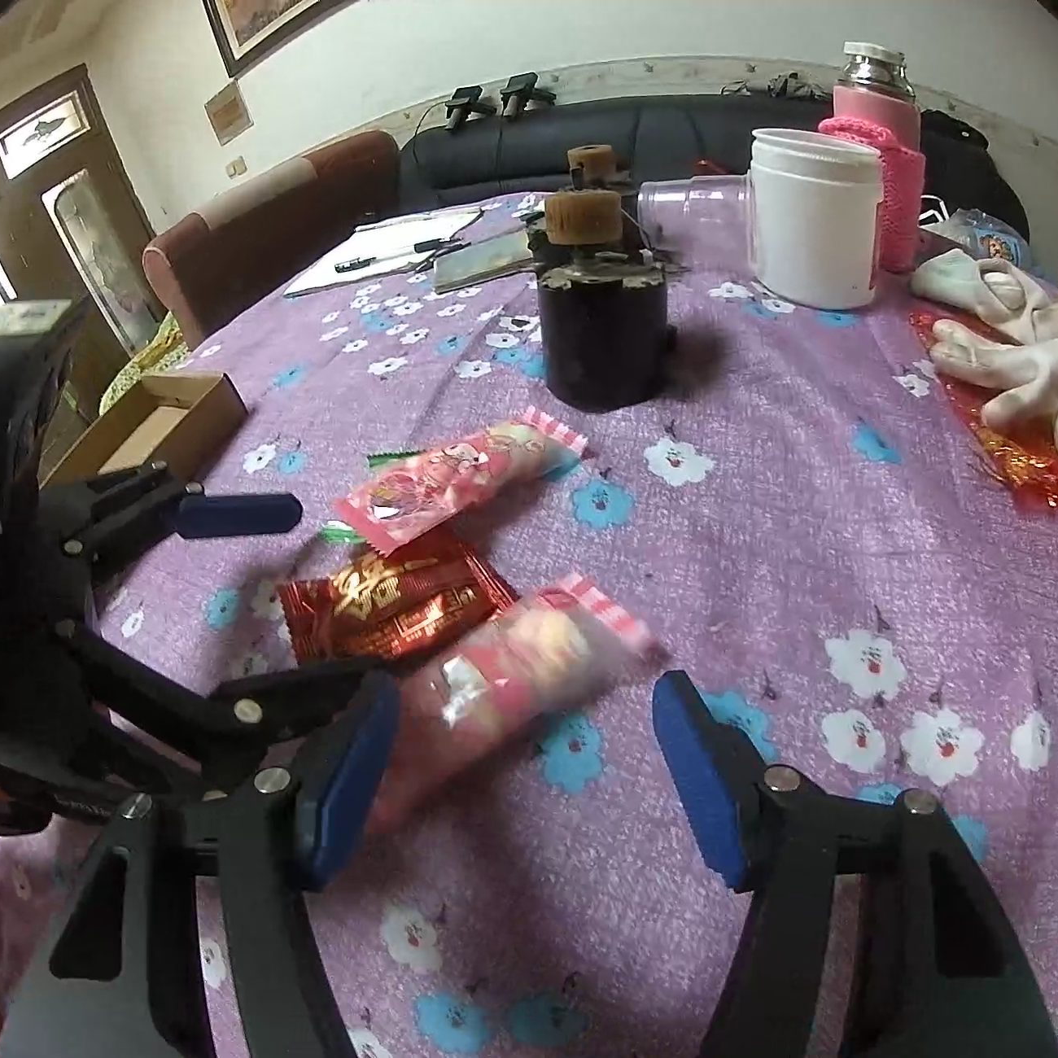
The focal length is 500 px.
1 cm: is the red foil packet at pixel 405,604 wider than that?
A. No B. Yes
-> B
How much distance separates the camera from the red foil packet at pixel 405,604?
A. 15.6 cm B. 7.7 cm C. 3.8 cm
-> A
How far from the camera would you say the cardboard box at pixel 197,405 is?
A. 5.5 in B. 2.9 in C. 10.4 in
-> C
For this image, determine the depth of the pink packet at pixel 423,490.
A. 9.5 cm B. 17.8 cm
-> B
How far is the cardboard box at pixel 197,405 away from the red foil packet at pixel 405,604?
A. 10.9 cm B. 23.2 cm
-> B
